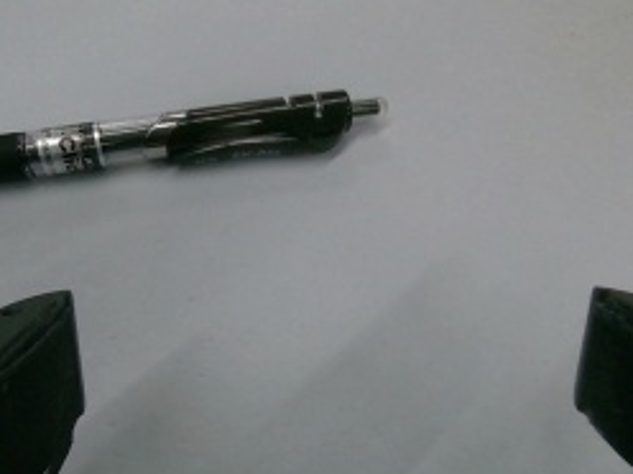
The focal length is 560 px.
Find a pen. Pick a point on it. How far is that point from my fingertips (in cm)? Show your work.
Where the fingertips would meet: pixel (318, 317), depth ≈ 11.4 cm
Pen: pixel (292, 123), depth ≈ 14.7 cm
Ahead = object depth - fingertip depth = 14.7 - 11.4 = 3.3 cm
Right of the fingertips ≈ -0.4 cm
Down from the fingertips ≈ -4.9 cm
Distance = sqrt(ahead^2 + right^2 + down^2) = sqrt(3.3^2 + (-0.4)^2 + (-4.9)^2) = 5.9 cm
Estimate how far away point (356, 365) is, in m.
0.128
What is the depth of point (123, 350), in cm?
12.7
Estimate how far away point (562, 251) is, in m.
0.144
